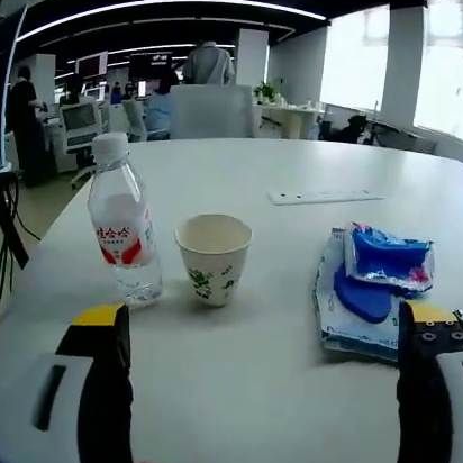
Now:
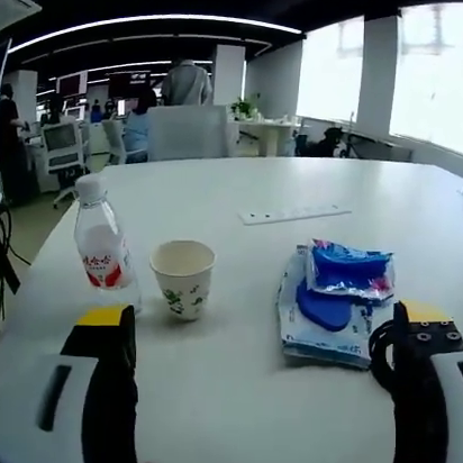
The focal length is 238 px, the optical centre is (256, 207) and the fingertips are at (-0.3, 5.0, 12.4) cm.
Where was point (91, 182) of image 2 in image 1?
[110, 139]
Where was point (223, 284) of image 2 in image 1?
[254, 268]
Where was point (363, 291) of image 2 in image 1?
[403, 281]
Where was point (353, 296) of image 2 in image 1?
[393, 285]
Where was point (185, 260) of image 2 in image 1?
[218, 236]
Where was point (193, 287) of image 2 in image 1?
[226, 268]
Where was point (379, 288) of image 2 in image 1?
[417, 278]
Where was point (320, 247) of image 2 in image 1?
[360, 231]
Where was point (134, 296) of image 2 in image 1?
[154, 276]
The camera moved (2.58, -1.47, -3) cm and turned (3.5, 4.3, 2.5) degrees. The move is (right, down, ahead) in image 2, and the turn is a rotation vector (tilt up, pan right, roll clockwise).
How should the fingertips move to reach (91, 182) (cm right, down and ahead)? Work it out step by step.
Same point in image 1: (110, 139)
Lens distortion: too large to triangulate
Depth by eye ≈ 18.1 cm
Right of the camera ≈ -15.2 cm
Down from the camera ≈ -2.3 cm
Offset = (right, down, depth) - fingertips = (-15.2, -2.3, 18.1) - (-0.3, 5.0, 12.4) = (-14.9, -7.3, 5.7) cm
Between the fingers? no
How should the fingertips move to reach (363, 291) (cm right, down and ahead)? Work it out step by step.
Same point in image 1: (403, 281)
Lens distortion: too large to triangulate
Depth by eye ≈ 29.7 cm
Right of the camera ≈ 15.2 cm
Down from the camera ≈ 11.9 cm
Offset = (right, down, depth) - fingertips = (15.2, 11.9, 29.7) - (-0.3, 5.0, 12.4) = (15.5, 6.9, 17.3) cm
Between the fingers? no
